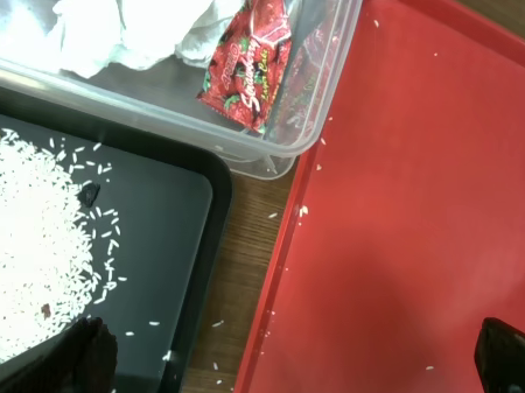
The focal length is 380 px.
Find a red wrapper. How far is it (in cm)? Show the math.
Pixel: (252, 53)
Endpoints: (218, 46), (284, 69)
Span in the image = √((284 − 218)² + (69 − 46)²) = 70 px
Physical span ≈ 5.0 cm
Depth = focal length × physical span ÷ span in the image = 380 × 5.0 ÷ 70 = 27.1 cm
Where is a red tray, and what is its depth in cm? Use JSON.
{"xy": [443, 187], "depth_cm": 33.5}
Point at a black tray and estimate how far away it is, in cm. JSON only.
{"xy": [169, 189], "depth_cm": 26.7}
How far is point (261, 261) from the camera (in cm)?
28.8
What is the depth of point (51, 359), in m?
0.072
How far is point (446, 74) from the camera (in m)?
0.340
